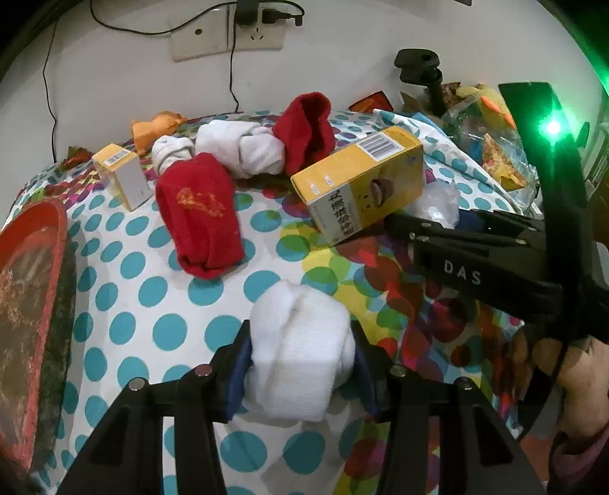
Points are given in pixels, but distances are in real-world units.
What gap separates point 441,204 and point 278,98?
12.34 inches

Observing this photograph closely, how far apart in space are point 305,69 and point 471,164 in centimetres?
28.7

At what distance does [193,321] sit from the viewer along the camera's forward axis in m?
0.123

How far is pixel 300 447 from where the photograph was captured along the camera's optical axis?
8.9 cm

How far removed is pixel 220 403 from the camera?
6.3 cm

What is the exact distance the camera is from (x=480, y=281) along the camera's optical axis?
0.082 m

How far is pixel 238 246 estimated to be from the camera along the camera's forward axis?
0.139 meters

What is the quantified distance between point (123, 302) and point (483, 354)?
0.823ft

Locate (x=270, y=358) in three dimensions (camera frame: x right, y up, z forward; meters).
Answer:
(-0.012, -0.038, 0.085)

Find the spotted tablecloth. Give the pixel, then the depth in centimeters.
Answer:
[126,274], 13.6 centimeters

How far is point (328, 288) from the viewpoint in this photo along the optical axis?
0.143 meters

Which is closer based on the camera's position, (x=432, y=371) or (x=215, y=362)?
(x=215, y=362)

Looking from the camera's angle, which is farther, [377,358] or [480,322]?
[480,322]

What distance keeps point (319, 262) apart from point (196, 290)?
82mm

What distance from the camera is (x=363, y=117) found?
34.1cm

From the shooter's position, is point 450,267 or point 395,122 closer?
point 450,267

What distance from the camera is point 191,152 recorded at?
20.0 cm

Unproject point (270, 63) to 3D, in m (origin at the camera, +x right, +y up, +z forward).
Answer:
(-0.047, 0.299, 0.259)
